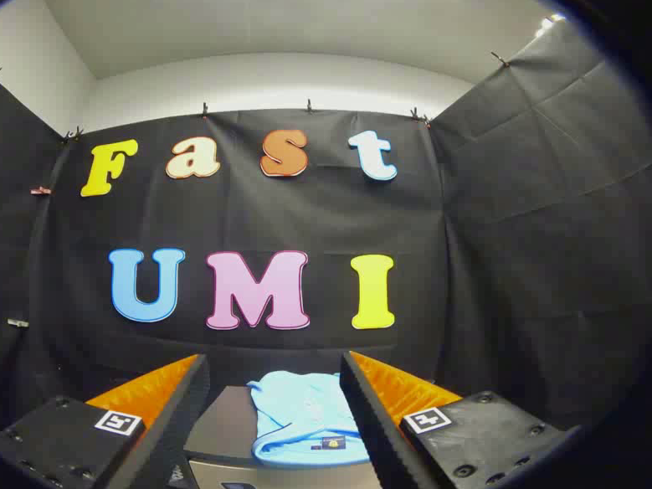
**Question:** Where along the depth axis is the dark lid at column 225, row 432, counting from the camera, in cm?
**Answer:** 30.1 cm

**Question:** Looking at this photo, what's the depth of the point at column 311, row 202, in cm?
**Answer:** 101.4 cm

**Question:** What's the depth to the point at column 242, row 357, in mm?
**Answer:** 802 mm

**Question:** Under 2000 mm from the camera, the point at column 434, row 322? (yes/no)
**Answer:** Yes

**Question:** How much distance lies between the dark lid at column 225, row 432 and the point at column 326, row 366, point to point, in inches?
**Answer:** 22.7 in

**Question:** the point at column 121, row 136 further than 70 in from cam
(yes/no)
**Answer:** No

